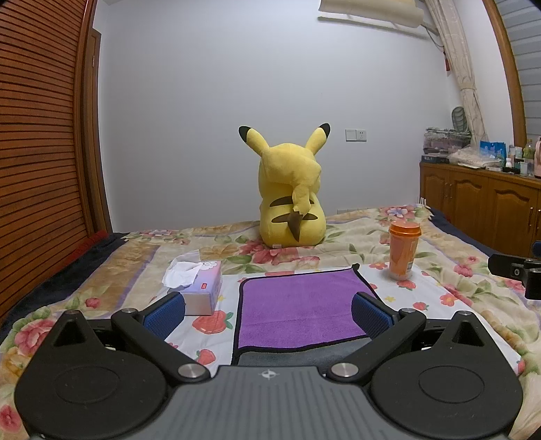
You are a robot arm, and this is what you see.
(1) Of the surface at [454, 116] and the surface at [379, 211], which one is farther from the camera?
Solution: the surface at [454, 116]
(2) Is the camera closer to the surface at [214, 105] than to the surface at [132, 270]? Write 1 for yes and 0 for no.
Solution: 0
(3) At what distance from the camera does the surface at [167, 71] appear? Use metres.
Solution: 1.61 m
